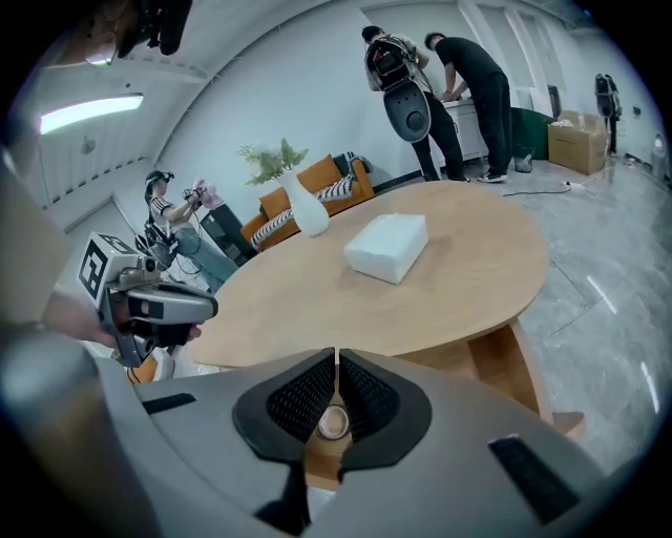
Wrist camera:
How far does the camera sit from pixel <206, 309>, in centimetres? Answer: 15.0 centimetres
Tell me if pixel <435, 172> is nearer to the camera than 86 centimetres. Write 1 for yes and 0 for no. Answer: 0
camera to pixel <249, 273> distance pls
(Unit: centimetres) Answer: 55.1 centimetres
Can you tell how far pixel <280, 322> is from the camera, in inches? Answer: 10.4 inches
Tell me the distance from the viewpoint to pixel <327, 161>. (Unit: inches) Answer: 66.4 inches
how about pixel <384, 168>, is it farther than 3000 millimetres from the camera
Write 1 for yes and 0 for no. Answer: 0
